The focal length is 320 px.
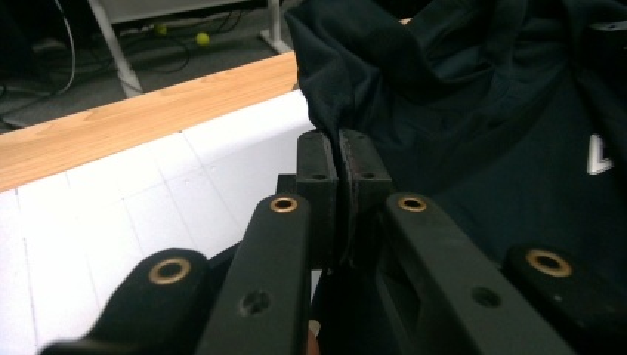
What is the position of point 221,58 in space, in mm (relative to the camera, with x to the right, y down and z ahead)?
(-453, -583, 1560)

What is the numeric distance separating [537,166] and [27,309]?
0.960 ft

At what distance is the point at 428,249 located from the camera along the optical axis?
0.063 meters

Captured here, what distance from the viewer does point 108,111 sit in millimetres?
314

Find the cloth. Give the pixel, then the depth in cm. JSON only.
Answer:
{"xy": [473, 95], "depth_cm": 17.9}

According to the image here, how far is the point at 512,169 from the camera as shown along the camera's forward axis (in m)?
0.174

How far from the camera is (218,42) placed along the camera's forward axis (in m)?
1.659

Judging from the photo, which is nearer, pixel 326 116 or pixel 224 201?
pixel 326 116

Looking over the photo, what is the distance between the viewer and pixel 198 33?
1.624 meters

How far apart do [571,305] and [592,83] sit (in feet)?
0.610

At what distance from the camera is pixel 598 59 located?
0.175 m

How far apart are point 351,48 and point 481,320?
136mm

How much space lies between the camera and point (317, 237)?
9.0 cm

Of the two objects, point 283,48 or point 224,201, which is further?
point 283,48

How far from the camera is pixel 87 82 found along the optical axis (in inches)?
53.65

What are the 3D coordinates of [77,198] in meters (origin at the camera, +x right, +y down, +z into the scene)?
(-0.169, 0.015, 0.227)

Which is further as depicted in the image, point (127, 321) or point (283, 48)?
point (283, 48)

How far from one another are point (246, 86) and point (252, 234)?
30.5 cm
